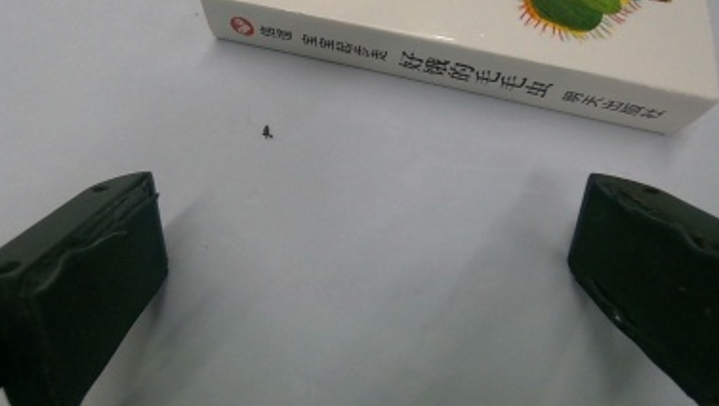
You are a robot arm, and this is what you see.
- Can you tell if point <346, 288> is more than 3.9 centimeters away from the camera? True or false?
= true
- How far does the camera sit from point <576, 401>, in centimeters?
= 8.8
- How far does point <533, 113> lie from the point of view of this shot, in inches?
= 4.5
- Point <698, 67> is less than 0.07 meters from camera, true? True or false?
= false
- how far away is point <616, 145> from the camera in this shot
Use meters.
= 0.112
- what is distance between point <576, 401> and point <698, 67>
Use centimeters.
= 8.3
